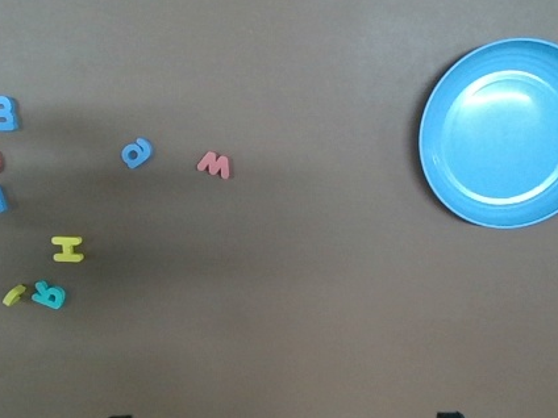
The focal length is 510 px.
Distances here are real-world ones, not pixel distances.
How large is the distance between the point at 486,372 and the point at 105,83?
1.809ft

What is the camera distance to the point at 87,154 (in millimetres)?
584

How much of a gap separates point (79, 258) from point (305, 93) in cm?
32.0

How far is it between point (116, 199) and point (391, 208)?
1.018 ft

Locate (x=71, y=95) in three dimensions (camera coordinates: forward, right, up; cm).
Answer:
(57.2, -22.1, 12.1)

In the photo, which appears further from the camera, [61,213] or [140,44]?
[61,213]

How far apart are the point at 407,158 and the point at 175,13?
0.286 metres

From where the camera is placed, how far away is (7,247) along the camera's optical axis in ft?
2.023

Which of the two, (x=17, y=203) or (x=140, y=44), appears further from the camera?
(x=17, y=203)

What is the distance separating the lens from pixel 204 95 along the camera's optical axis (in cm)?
55.8

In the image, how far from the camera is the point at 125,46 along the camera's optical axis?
1.821 feet

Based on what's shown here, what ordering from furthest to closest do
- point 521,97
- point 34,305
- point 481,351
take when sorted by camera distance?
1. point 34,305
2. point 481,351
3. point 521,97

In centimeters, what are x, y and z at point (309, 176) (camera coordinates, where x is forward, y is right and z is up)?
(56.7, 3.5, 3.5)

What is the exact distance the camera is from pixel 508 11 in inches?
20.12

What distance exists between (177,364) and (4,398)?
0.762 ft

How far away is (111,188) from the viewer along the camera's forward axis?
59.0 centimetres

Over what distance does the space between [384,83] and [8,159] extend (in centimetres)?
42.3

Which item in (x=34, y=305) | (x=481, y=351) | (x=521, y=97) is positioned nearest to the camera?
(x=521, y=97)

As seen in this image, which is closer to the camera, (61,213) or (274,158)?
(274,158)

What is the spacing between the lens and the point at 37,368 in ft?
2.134

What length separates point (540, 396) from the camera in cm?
59.6

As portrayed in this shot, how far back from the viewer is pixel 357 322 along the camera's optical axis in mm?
598

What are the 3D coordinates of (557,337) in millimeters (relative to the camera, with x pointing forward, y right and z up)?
(578, 335, -154)
